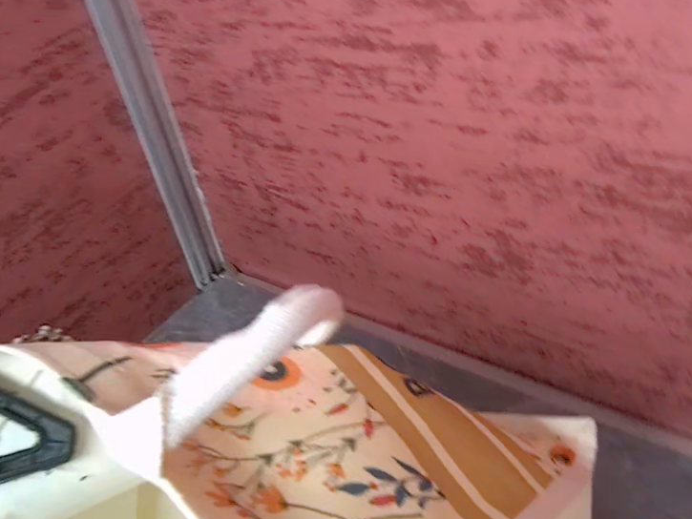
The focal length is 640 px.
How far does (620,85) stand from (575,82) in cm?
2.9

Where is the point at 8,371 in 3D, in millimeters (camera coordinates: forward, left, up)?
(253, 140, -43)

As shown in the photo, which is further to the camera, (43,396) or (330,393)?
(330,393)

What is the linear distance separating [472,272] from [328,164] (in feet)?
0.564

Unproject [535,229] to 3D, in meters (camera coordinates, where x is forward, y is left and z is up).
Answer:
(0.529, -0.149, 0.019)

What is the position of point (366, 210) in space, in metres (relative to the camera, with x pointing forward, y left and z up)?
(0.647, -0.018, 0.042)

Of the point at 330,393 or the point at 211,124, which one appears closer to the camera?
the point at 330,393

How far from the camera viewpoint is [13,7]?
0.644 metres

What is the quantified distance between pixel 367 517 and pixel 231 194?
59.5 centimetres

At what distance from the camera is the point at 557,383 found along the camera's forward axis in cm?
60.4

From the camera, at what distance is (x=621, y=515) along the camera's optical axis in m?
0.480

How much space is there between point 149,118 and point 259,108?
175mm

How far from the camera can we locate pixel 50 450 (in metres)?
0.244

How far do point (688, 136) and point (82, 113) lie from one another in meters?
0.595

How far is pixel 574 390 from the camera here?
59.5 cm

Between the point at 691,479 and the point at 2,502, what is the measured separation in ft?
1.567

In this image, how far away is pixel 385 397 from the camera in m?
0.307

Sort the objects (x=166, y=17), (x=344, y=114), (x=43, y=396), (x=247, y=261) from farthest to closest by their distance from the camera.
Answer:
(x=247, y=261) > (x=166, y=17) > (x=344, y=114) > (x=43, y=396)

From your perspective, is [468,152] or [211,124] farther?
[211,124]

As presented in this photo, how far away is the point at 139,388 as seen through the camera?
240 millimetres

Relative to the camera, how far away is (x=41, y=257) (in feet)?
2.333

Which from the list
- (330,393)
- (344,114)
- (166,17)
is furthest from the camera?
(166,17)

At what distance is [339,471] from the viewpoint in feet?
0.829
